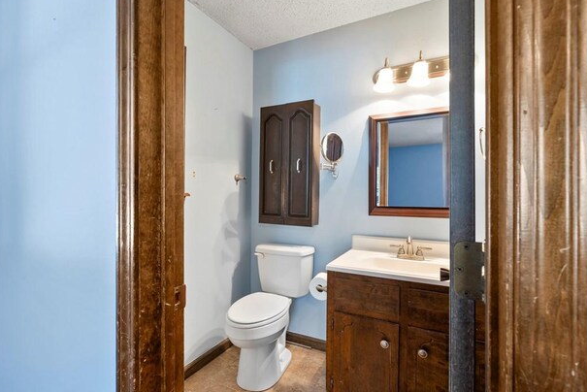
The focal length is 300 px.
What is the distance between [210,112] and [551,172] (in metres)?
2.05

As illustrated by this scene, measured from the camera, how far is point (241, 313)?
1843 millimetres

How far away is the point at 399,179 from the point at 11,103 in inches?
77.3

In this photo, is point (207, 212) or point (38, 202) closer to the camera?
point (38, 202)

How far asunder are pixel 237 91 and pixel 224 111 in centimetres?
24

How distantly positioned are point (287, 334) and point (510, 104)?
2.37m

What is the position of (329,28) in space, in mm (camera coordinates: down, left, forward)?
(-1252, -268, 2223)

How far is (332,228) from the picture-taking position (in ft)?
7.30

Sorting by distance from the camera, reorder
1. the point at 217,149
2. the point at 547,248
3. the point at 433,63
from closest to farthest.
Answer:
the point at 547,248
the point at 433,63
the point at 217,149

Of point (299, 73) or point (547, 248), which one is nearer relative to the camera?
point (547, 248)

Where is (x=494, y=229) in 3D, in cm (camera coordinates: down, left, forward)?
(5, -28, 41)

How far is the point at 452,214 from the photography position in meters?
0.53

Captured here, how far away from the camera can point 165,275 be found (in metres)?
0.68

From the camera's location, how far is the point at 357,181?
7.03 ft

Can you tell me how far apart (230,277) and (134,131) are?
75.3 inches

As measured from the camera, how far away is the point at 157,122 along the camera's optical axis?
2.15 ft

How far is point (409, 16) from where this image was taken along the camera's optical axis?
6.48 feet

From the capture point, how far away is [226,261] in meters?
2.31

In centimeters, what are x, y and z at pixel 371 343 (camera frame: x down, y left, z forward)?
(77, -41, 156)

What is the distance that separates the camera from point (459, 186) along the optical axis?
52cm

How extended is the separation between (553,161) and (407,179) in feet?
5.68

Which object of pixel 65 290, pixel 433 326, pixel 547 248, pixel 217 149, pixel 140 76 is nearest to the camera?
pixel 547 248
